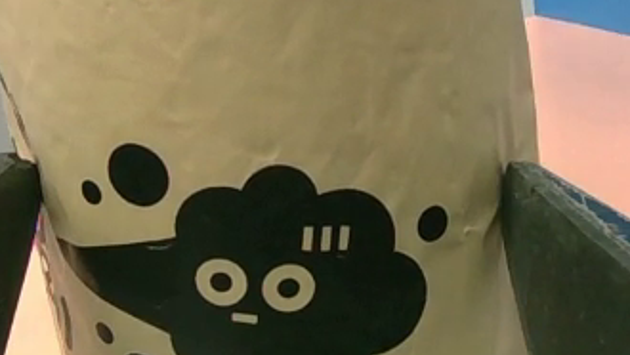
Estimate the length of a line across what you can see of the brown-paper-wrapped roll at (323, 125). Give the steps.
Real size: about 7.9 cm
Opposite edges: (39, 160), (532, 100)
Size in the image = sqrt((532 - 39)^2 + (160 - 100)^2) = 497 px
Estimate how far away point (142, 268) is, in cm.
12.4
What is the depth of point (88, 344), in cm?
13.7
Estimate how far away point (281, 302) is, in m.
0.122
